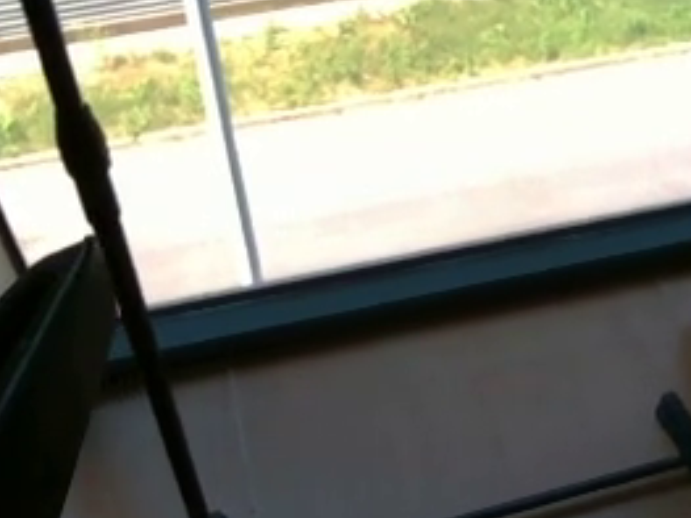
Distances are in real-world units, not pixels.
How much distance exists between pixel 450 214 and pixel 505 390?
377 millimetres

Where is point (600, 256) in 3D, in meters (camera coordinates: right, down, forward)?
(0.499, -0.004, 1.671)

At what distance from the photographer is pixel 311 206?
63.29 inches

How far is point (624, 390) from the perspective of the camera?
1.502m

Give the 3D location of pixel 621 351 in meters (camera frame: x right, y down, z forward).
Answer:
(0.511, 0.171, 1.569)

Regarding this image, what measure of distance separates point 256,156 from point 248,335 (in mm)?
333

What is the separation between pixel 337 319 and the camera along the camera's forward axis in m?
1.616

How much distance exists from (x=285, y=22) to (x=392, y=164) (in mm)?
354

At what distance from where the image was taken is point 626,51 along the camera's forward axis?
1523 millimetres

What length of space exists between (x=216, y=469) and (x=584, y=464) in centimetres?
61.3

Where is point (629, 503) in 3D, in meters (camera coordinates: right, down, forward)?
(0.453, 0.390, 1.337)

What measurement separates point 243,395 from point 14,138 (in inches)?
22.81

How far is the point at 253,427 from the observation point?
1.494 m

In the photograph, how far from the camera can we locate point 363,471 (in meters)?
1.407

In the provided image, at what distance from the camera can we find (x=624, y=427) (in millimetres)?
1444

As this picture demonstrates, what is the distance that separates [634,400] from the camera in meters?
1.481

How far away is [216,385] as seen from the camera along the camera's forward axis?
5.137 feet

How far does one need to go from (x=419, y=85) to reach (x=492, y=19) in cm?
16.1
